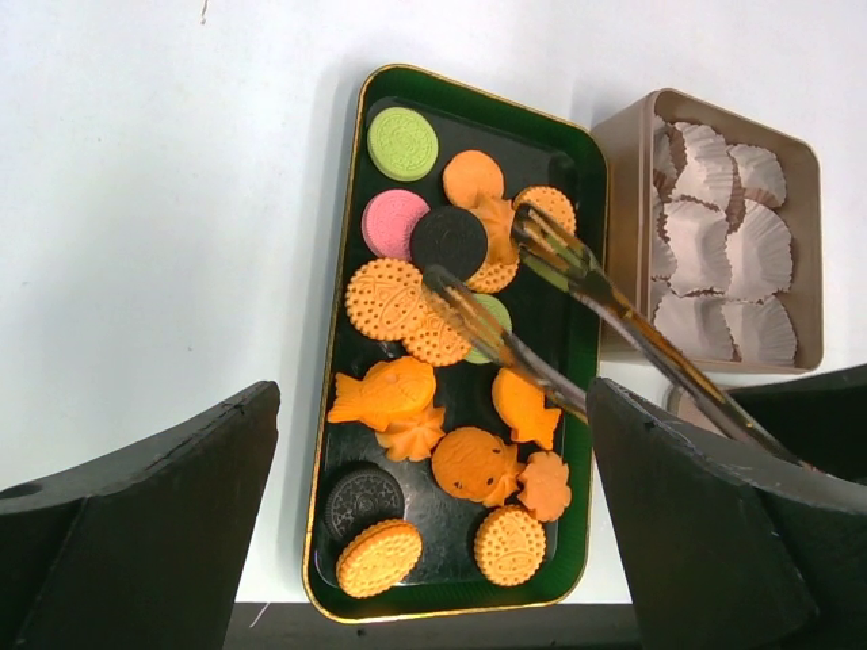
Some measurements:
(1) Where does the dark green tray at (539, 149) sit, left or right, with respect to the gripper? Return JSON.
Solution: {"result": "right"}
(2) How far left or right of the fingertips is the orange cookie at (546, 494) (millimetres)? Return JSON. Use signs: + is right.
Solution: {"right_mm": 70}
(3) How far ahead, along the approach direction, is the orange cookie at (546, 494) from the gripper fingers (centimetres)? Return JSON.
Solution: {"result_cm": 4.9}
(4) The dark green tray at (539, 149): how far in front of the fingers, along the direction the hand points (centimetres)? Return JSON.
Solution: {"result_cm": 25.2}
